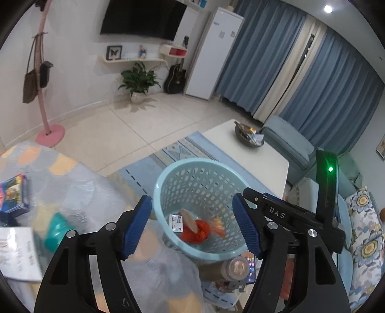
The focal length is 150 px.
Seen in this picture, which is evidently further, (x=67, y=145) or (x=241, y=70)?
(x=241, y=70)

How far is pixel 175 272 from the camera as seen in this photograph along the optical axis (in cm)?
13.2

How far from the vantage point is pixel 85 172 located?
172 mm

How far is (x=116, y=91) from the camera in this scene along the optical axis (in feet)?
4.953

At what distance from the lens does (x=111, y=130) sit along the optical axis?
126.2 cm

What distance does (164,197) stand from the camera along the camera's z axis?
1.116ft

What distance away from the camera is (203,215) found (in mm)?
496

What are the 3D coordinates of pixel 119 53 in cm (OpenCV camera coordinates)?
(-79.5, -116.6, 116.4)

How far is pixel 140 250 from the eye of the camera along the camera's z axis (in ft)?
0.454

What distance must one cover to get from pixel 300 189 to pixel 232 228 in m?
1.227

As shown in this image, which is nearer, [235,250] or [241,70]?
[235,250]

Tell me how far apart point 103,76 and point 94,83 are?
131 mm

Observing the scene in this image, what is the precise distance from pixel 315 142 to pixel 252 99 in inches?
52.70

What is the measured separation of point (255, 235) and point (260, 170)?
92.1 cm

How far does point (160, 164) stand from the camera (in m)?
0.672

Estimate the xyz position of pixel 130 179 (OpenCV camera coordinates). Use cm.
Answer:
(-25.2, 7.9, 56.7)

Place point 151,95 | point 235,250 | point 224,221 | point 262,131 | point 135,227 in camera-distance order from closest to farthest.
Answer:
point 135,227 → point 235,250 → point 224,221 → point 262,131 → point 151,95
